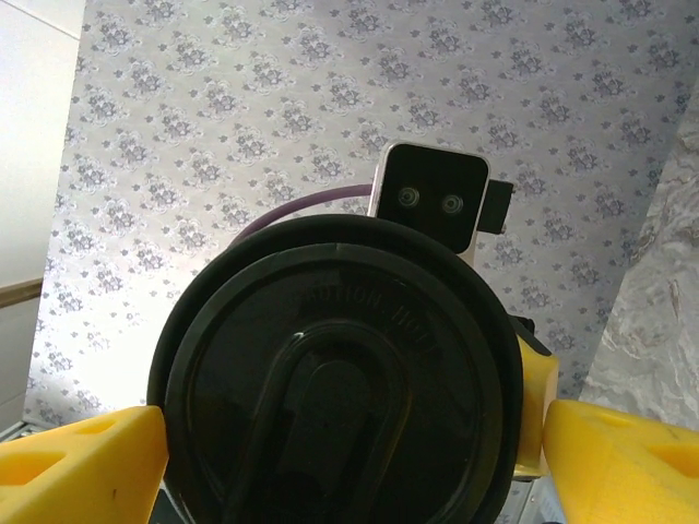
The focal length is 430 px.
i need the depth for the lid near [340, 382]
Use metres. No need to be exact. Leave out the unit.
0.09
i need the depth for the point at [142, 411]
Use metres. No need to be exact. Leave out the unit.
0.09
i need the depth for the point at [600, 384]
Use metres. No need to be exact. Leave out the unit.
0.62
i need the depth for the point at [398, 221]
Use metres. No need to be exact. Leave out the unit.
0.18
